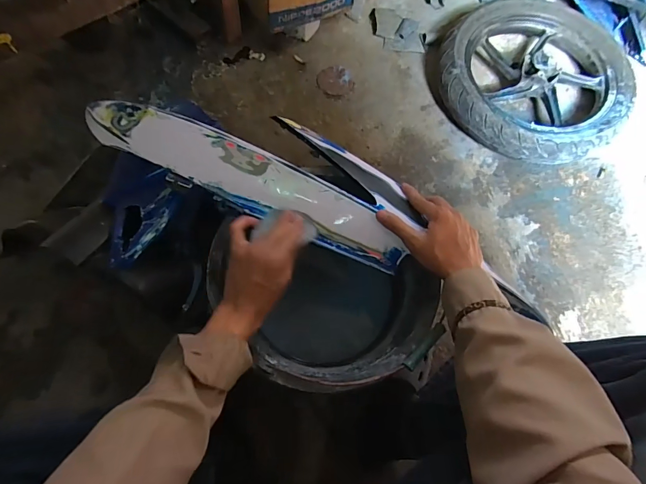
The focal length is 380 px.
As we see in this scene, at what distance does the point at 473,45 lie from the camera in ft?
3.242

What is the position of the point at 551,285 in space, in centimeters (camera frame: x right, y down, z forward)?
(49.4, 9.4, 81.9)

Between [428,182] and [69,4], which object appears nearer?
[69,4]

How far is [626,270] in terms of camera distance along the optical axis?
2.788ft

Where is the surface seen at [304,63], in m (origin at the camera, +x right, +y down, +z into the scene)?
(-0.049, -0.483, 1.010)

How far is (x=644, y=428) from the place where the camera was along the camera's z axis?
12.89 inches

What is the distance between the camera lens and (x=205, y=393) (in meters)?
0.395

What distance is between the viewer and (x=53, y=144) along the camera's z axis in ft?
2.838

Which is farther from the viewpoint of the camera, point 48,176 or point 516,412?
point 48,176

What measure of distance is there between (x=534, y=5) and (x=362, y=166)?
33.83 inches

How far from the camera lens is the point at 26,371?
68.1cm

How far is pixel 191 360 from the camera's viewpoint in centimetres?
38.4

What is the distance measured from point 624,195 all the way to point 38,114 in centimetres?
146.0

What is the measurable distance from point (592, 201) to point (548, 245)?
179mm

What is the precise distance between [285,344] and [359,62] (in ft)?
2.531

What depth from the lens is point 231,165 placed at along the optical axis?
0.548 meters

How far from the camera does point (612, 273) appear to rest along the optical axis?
0.844 meters

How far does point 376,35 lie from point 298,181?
75.3 cm

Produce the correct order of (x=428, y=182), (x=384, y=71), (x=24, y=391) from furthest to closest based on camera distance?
(x=384, y=71) → (x=428, y=182) → (x=24, y=391)

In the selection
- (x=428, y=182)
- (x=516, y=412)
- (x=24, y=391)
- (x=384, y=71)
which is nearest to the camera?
(x=516, y=412)

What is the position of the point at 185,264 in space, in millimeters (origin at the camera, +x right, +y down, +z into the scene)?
(-262, 42, 715)

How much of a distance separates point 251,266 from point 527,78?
0.893 meters
